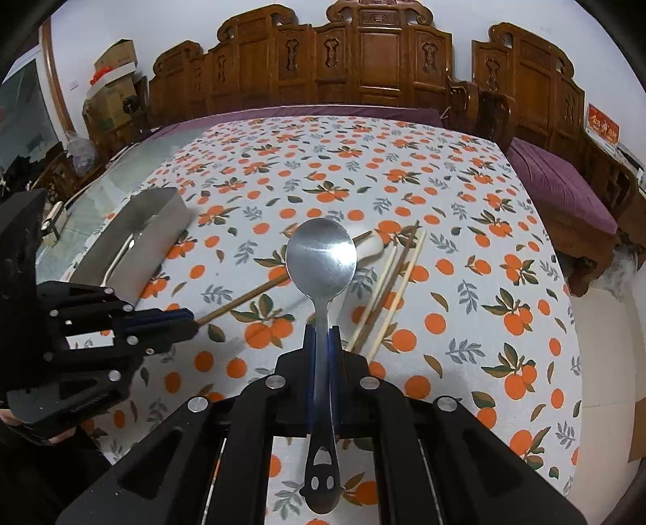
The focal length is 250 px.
The image puts the spot at (229, 375) at a depth of 192 mm.
Between the spot at (305, 320) and the spot at (312, 179), the nearer to the camera turns out to be the spot at (305, 320).
The depth of the spot at (179, 103) is 1270 mm.
The Euclidean distance from the spot at (443, 211) to the spot at (229, 375) measures 319 mm.
The distance from the camera to the spot at (443, 211) is 301 mm.
